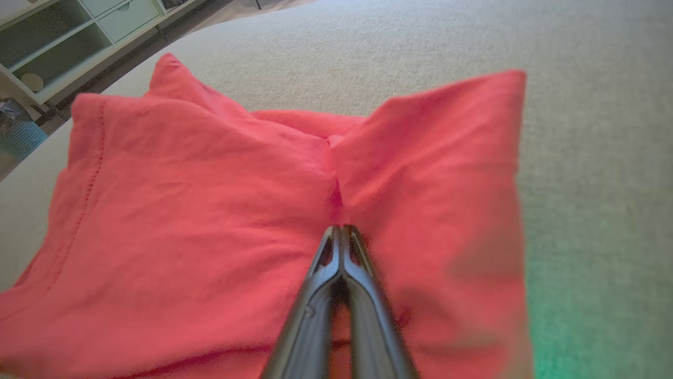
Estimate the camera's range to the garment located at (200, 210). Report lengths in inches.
4.4 inches
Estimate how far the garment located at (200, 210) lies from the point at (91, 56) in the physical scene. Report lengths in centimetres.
225.9 centimetres
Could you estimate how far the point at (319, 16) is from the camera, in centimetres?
26.1 centimetres
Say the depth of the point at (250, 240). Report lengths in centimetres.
10.2 centimetres
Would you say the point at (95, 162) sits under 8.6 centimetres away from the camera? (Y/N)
N
